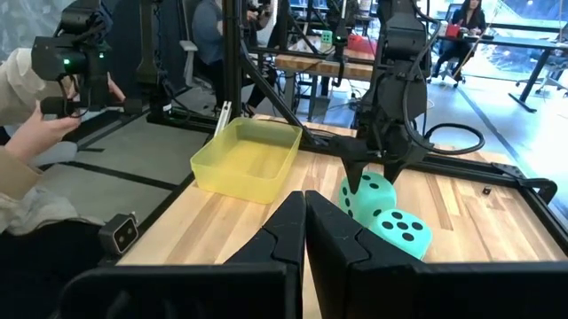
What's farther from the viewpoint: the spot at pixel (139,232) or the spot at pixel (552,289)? The spot at pixel (139,232)
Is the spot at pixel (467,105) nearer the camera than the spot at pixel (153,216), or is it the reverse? The spot at pixel (153,216)
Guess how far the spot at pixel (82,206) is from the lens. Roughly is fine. 71 in
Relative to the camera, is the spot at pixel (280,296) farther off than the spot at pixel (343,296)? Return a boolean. False
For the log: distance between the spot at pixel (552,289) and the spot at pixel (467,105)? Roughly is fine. 171 in
